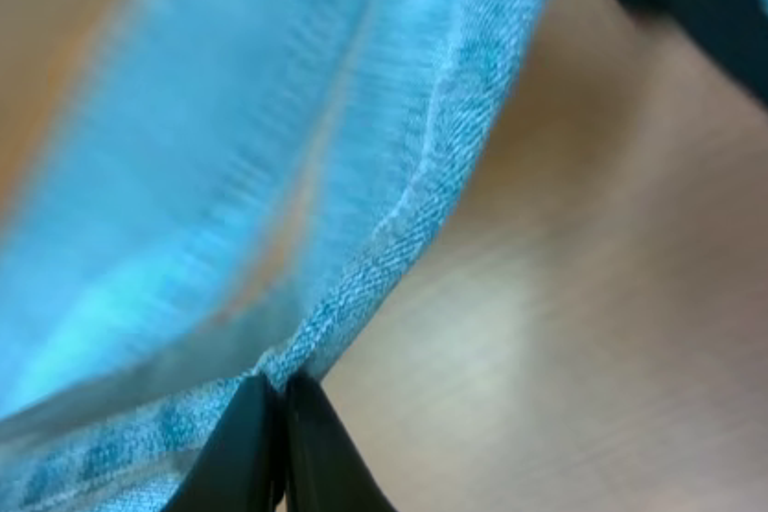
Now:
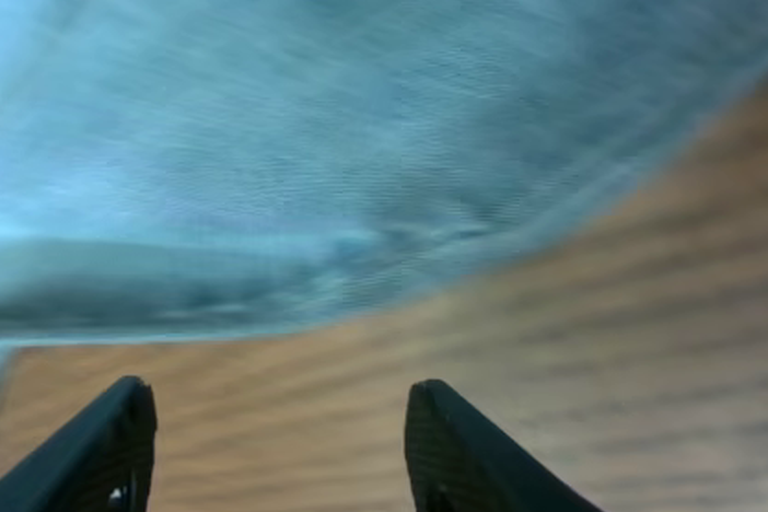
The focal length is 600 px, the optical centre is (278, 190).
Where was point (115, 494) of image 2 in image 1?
on the gripper
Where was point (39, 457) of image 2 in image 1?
on the gripper
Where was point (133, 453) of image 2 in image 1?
on the gripper
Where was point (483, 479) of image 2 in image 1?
on the gripper
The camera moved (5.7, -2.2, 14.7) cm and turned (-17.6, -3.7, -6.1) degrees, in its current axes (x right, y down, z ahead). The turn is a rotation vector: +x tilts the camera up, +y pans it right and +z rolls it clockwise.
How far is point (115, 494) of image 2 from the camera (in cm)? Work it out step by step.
In image 1: it moves with the camera, so can't triangulate
Estimated depth ≈ 7.7 cm
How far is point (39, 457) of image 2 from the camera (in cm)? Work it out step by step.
In image 1: it moves with the camera, so can't triangulate
Estimated depth ≈ 6.6 cm
